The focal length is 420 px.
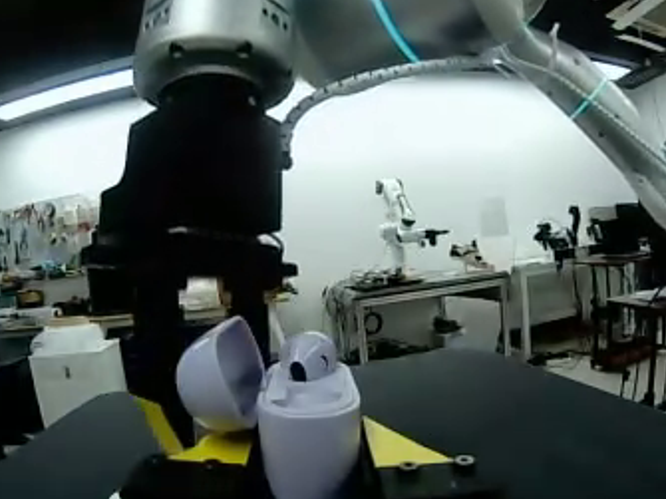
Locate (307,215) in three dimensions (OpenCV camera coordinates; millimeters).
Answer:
(-188, -248, 3066)

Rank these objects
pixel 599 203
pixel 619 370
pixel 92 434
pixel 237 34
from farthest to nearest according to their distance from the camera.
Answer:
pixel 599 203
pixel 619 370
pixel 92 434
pixel 237 34

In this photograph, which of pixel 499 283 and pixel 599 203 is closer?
pixel 499 283

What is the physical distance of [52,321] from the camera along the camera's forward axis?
2.145 m

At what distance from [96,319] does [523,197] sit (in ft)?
10.994

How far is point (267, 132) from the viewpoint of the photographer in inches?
8.42

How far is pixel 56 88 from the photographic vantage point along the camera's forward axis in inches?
97.30

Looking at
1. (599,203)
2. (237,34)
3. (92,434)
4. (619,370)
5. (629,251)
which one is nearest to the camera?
(237,34)

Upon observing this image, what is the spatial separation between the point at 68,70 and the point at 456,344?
3.626 metres

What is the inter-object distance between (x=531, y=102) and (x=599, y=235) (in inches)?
57.54

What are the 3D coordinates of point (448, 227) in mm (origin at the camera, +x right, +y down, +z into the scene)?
(891, -172, 3163)

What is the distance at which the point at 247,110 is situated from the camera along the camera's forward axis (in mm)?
202

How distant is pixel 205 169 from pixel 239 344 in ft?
0.350

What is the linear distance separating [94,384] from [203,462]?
2.209 m

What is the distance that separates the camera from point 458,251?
2.580 m

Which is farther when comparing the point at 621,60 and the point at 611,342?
the point at 621,60

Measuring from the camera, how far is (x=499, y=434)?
1.163 feet

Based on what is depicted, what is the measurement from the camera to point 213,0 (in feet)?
0.585

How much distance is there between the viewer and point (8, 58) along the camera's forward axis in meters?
2.468

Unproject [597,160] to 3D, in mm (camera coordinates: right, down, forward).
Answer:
(2522, -870, 3371)

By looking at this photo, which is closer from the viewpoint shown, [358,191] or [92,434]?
[92,434]

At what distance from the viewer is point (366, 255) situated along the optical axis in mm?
3074

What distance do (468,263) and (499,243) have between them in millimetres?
334
